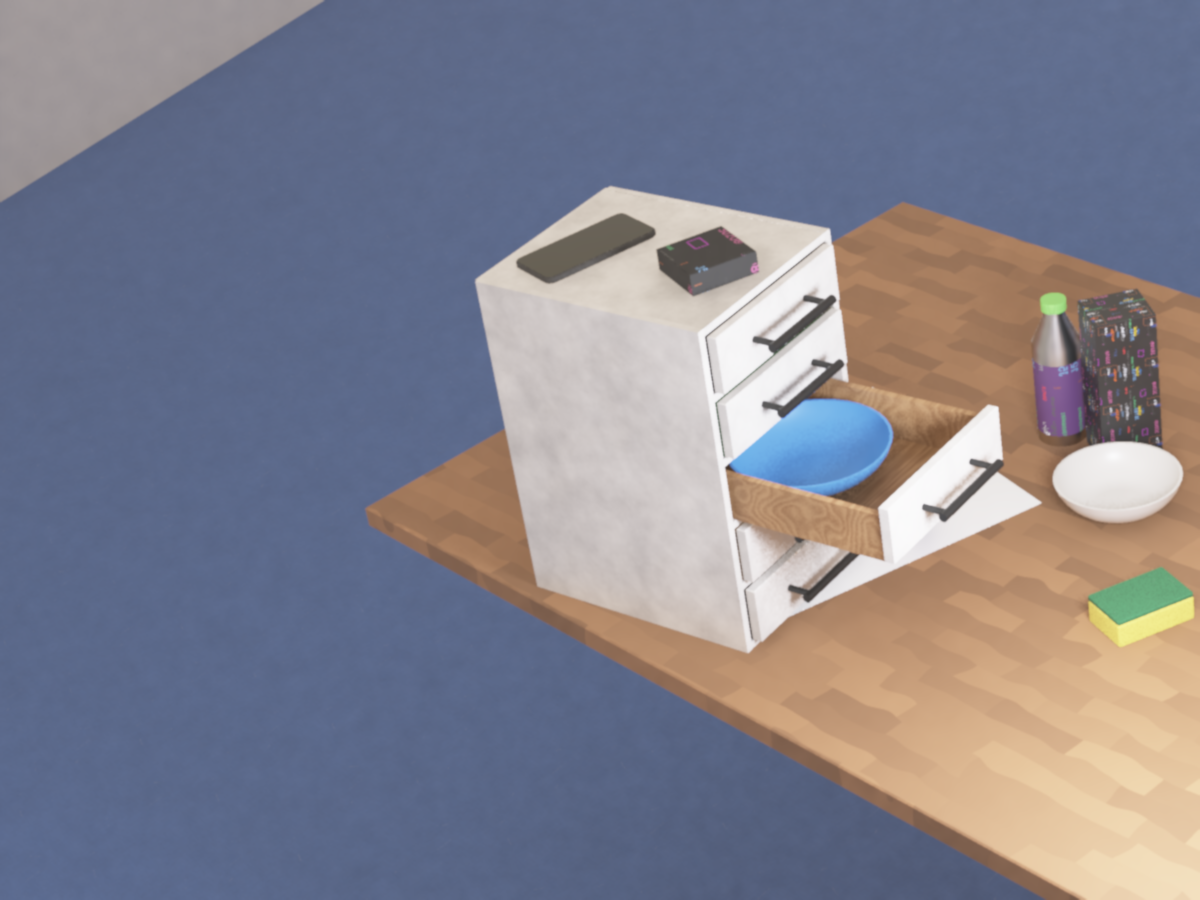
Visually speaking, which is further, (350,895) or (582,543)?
(350,895)

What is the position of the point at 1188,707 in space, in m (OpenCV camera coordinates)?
(0.612, 0.268, 2.679)

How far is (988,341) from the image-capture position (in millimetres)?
3389

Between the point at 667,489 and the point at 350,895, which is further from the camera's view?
the point at 350,895

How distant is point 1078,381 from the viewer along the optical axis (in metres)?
3.10

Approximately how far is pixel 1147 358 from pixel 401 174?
135.34 inches

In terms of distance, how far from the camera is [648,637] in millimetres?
2937

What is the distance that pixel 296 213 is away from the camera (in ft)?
20.08

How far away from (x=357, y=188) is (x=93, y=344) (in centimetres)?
82.9

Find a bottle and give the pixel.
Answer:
(1058,375)

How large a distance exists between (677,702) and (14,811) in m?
1.11

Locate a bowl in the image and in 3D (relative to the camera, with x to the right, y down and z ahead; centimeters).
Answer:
(1118, 481), at (61.4, 3.7, 304.8)

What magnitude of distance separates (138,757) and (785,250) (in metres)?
1.98

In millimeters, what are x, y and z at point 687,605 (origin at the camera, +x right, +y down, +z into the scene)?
(99, 175, 2904)

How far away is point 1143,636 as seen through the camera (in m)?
2.79

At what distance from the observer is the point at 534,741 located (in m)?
4.21

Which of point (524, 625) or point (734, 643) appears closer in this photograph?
point (734, 643)

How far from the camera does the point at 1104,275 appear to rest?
3.49m

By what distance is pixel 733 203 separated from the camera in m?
5.80
